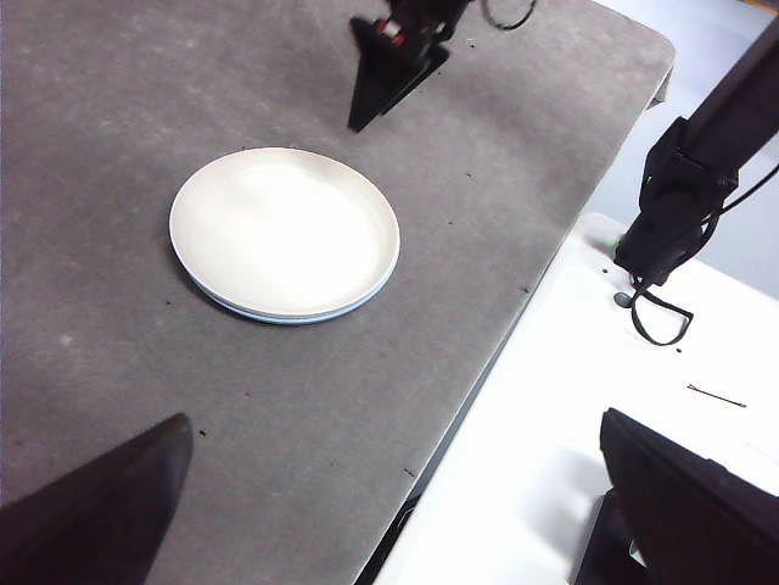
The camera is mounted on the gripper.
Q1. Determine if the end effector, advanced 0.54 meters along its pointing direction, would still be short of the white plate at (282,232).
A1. Nope.

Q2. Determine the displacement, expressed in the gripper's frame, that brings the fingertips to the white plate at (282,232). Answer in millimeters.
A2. left: 112, down: 59, forward: 410

